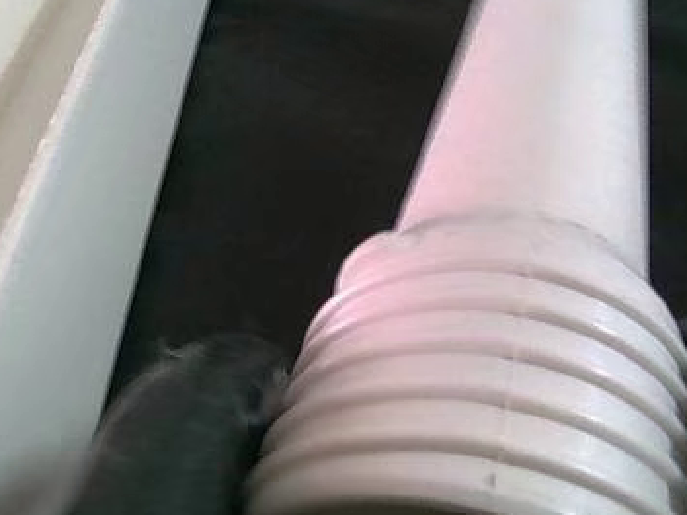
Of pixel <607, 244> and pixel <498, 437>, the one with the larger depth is pixel <607, 244>.
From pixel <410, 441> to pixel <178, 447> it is 2.1 centimetres.
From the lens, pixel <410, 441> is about 6.5 centimetres away.
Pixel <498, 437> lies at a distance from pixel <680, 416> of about 2.1 centimetres.
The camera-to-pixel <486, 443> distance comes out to 6.3 centimetres.
